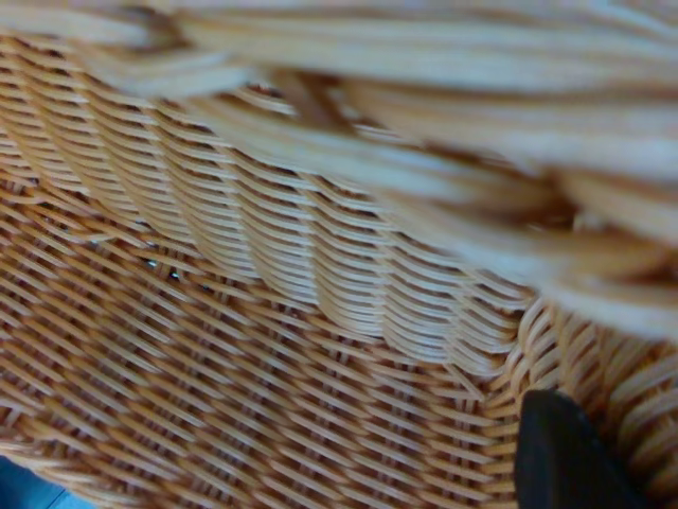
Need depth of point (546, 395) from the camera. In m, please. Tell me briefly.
Roughly 0.119m.
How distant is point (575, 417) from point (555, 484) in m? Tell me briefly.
approx 0.021m
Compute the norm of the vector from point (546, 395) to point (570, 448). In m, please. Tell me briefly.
Just about 0.020m.
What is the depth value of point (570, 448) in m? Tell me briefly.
Looks like 0.100m.
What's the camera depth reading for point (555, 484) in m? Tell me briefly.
Approximately 0.092m.
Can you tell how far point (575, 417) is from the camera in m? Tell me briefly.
Roughly 0.110m.
